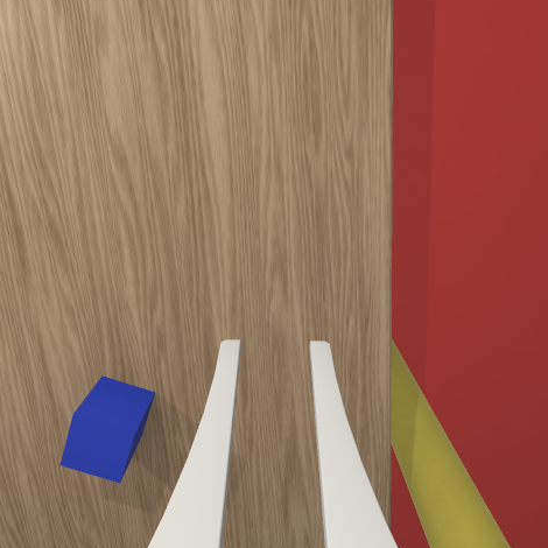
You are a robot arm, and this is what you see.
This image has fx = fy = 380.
the cube @ <107, 429> left/right from fingers: 4.0 inches left
the cube @ <107, 429> camera range: 9.4 inches
the spot at <39, 306> camera range: 10.4 inches
left/right shift for the spot at <39, 306>: 6.4 inches left
